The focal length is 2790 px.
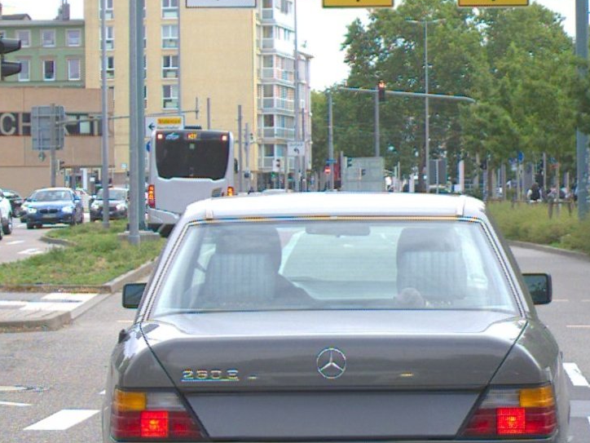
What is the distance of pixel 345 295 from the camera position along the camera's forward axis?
905cm

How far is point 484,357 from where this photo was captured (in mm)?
8856

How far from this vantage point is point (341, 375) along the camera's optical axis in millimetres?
8905

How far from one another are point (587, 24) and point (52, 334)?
4971cm

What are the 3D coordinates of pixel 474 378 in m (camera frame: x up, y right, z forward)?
(-0.50, 0.57, 8.91)

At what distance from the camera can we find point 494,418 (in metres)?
8.93

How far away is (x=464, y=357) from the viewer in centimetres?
886

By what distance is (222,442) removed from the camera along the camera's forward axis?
8945mm

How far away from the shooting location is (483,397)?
29.1ft

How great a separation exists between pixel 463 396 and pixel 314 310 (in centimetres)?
221

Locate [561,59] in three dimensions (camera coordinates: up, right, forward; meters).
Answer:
(4.27, 7.05, 73.87)

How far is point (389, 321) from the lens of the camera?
35.3ft

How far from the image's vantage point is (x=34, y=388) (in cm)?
1946

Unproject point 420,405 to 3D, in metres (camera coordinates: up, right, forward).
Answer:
(-0.58, 0.40, 8.89)
